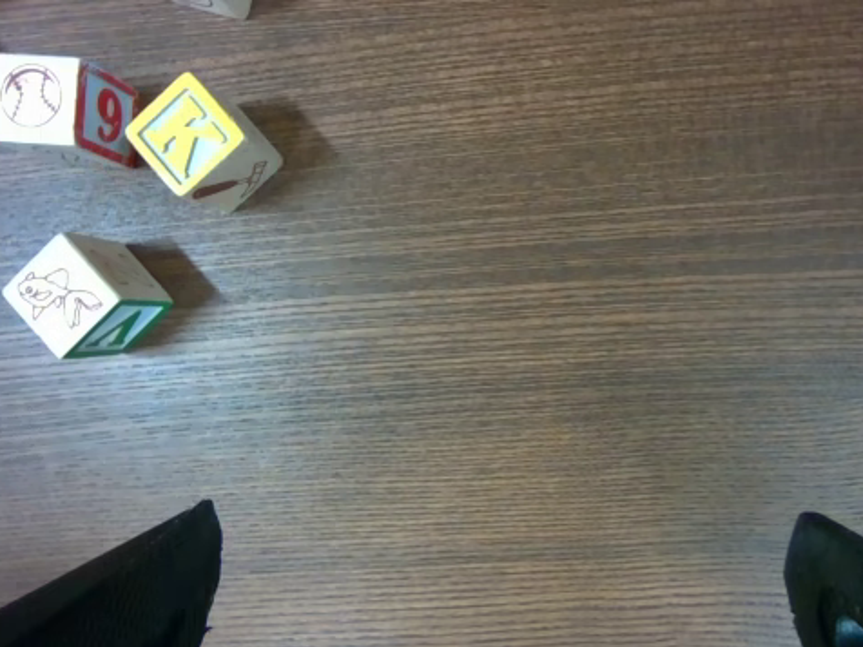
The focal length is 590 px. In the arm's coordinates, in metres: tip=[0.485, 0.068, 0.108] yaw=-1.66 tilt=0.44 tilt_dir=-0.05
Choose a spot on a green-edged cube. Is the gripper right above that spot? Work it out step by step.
Green-edged cube: pixel (89, 294)
Spot straight below the gripper: (511, 425)
Offset right in the image: about -0.137 m
Offset up in the image: about 0.045 m
Image right, in the arm's axes = (cos(yaw), sin(yaw)) = (cos(-1.66), sin(-1.66)) = (-0.089, -0.996)
Image up, in the arm's axes = (-sin(yaw), cos(yaw)) = (0.996, -0.089)
Move = offset right * image right + offset up * image up = -0.137 * (-0.089, -0.996) + 0.045 * (0.996, -0.089) = (0.057, 0.132) m
New position = tip + move = (0.485, 0.068) + (0.057, 0.132) = (0.542, 0.200) m
Length of the move = sqrt(0.057^2 + 0.132^2) = 0.144 m
Lined up (within 0.02 m)? 0.144 >= 0.02, so no
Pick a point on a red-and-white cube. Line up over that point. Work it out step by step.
Red-and-white cube: pixel (57, 102)
Spot straight below the gripper: (511, 425)
Offset right in the image: about -0.148 m
Offset up in the image: about 0.107 m
Image right, in the arm's axes = (cos(yaw), sin(yaw)) = (cos(-1.66), sin(-1.66)) = (-0.089, -0.996)
Image up, in the arm's axes = (-sin(yaw), cos(yaw)) = (0.996, -0.089)
Move = offset right * image right + offset up * image up = -0.148 * (-0.089, -0.996) + 0.107 * (0.996, -0.089) = (0.120, 0.138) m
New position = tip + move = (0.485, 0.068) + (0.120, 0.138) = (0.605, 0.206) m
Length of the move = sqrt(0.120^2 + 0.138^2) = 0.183 m
Already lined up (within 0.02 m)? 0.183 >= 0.02, so no
